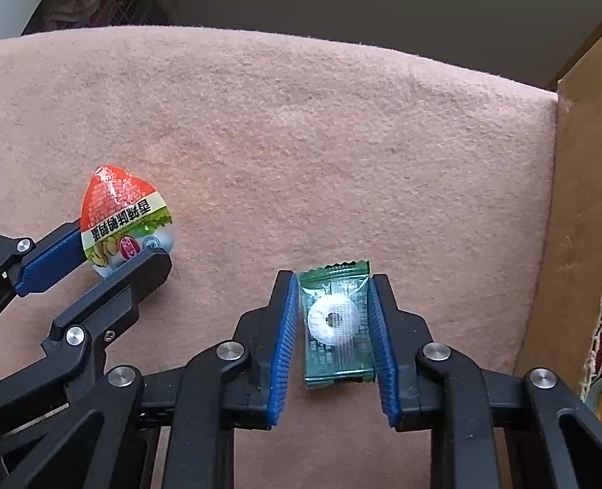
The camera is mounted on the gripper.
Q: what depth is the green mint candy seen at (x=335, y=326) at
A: 0.118 metres.
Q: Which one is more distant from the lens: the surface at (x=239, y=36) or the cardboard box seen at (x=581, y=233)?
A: The surface at (x=239, y=36).
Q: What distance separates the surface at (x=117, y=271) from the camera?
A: 0.115 metres.
